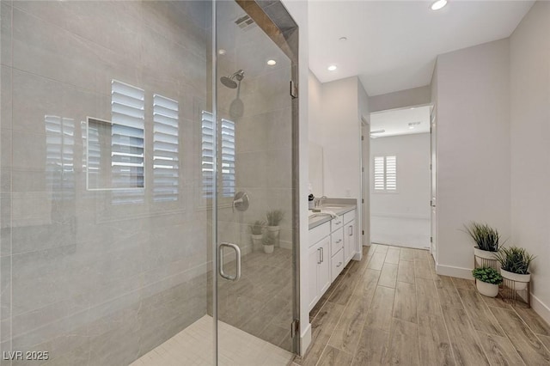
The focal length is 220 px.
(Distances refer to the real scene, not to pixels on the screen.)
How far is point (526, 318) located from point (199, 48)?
3.75 m

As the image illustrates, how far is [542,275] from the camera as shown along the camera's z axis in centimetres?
203

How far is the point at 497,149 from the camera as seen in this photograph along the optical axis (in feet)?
9.02

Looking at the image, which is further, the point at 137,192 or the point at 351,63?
the point at 351,63

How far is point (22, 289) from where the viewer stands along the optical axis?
1049 mm

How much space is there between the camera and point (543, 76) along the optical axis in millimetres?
2023

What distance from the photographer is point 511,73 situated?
8.62 ft

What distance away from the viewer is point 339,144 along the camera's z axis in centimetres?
370

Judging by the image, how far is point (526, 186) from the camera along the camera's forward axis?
7.64ft

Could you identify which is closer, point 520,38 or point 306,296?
point 306,296

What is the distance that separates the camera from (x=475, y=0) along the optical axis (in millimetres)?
2123

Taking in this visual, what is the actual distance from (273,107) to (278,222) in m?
0.79

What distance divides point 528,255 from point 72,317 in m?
3.82

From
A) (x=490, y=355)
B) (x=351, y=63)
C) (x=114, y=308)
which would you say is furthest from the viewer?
(x=351, y=63)

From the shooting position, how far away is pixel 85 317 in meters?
1.25

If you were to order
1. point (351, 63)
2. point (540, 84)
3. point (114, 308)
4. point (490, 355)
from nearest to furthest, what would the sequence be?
point (114, 308) < point (490, 355) < point (540, 84) < point (351, 63)

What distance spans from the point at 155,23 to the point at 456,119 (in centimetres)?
355

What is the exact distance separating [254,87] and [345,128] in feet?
8.37

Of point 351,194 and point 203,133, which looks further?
point 351,194

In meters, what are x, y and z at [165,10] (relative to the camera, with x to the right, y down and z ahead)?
(-0.82, -1.28, 1.66)

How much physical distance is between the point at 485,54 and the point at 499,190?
1.70 meters

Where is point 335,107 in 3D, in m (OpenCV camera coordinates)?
(1.01, -1.26, 3.72)

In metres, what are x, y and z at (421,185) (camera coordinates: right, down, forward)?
(4.94, 0.07, 7.51)
